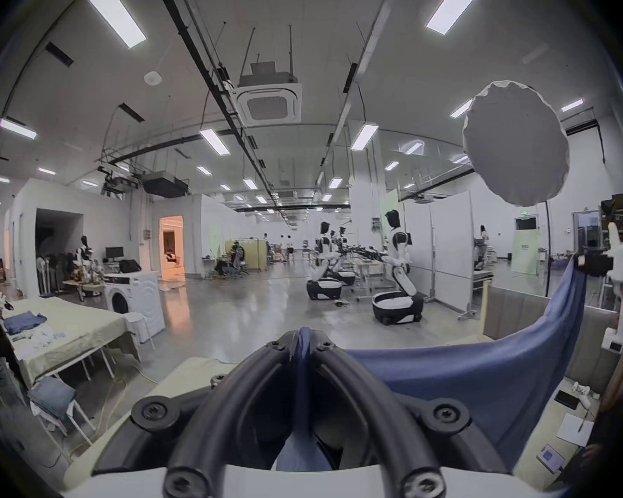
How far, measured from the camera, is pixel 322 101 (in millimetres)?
4861

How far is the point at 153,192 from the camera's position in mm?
5212

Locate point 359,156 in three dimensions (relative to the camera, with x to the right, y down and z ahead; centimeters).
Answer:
(163.1, -309.7, 611.5)

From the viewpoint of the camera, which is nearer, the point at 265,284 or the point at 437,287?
the point at 437,287

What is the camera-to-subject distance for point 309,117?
222.45 inches

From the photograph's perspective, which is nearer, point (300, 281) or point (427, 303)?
point (427, 303)

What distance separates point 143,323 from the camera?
5.485 ft

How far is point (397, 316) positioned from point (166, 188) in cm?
730.7

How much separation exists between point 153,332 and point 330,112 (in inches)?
273.50

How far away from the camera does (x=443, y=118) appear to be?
4.98 metres

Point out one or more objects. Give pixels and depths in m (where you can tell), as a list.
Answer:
- white washing machine [137,301]: 1.702 m
- polished grey floor [228,312]: 3.239 m
- round white diffuser [514,143]

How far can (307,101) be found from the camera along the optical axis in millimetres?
4862

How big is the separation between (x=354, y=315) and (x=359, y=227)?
3712 millimetres

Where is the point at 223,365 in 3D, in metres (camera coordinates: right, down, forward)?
(-0.494, 0.672, 0.947)

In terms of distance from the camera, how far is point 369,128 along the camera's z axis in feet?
11.55

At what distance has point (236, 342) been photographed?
213.9 cm

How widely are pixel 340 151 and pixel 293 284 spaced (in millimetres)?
5091
